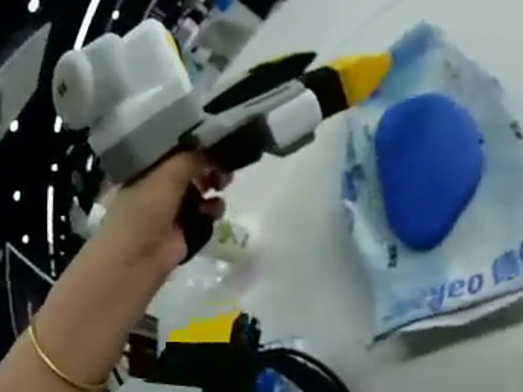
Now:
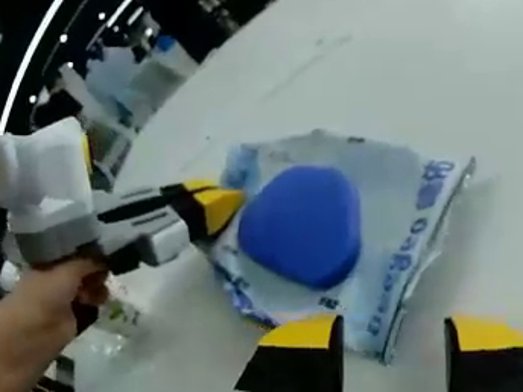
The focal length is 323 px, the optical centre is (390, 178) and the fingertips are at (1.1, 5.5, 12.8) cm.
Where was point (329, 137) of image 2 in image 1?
[449, 47]
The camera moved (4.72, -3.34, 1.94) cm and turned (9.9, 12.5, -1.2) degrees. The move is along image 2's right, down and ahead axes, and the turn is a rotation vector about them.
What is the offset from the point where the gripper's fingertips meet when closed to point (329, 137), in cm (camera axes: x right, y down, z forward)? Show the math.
In image 1: (449, 47)
Lens distortion: too large to triangulate
Estimated depth ≈ 20.5 cm
Right of the camera = (x - centre x) · depth / focal length = (329 - 390) · 20.5 / 323 = -3.9 cm
Down from the camera = (y - centre y) · depth / focal length = (137 - 178) · 20.5 / 323 = -2.6 cm
From the fingertips = (right, down, depth) - fingertips = (-3.9, -2.6, 20.5) - (1.1, 5.5, 12.8) = (-5.0, -8.1, 7.7) cm
Is that point where the fingertips would close? no
